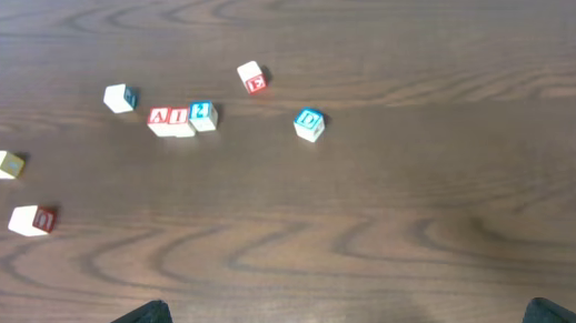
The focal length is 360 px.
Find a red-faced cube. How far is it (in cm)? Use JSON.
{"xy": [32, 219], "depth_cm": 46.1}
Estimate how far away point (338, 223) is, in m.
0.458
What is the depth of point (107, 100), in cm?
54.4
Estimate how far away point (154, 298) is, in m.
0.438
